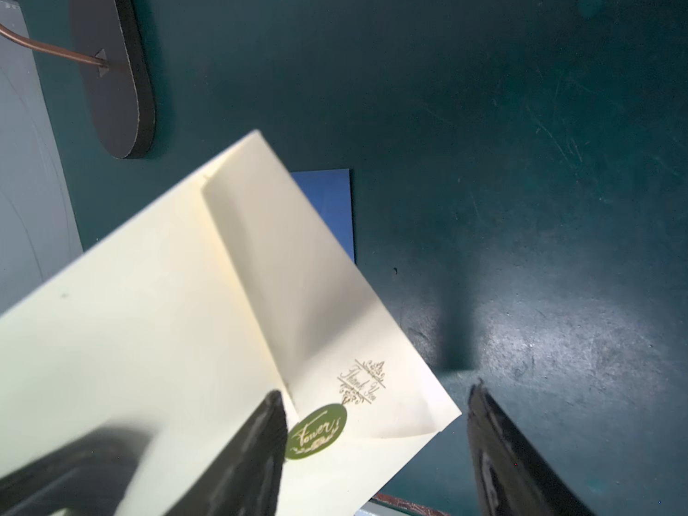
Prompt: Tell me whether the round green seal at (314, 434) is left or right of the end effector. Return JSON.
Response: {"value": "left"}

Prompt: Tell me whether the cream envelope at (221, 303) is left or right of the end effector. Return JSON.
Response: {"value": "left"}

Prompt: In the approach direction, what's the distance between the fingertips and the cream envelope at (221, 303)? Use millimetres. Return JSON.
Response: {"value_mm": 7}

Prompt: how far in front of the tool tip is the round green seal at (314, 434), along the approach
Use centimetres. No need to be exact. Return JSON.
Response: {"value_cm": 2}

